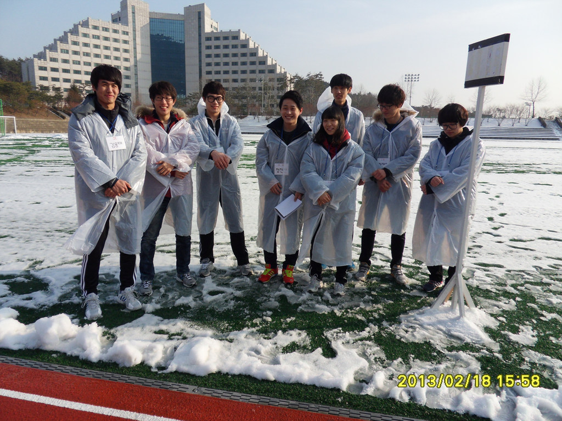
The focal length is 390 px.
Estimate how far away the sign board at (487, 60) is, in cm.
265.4
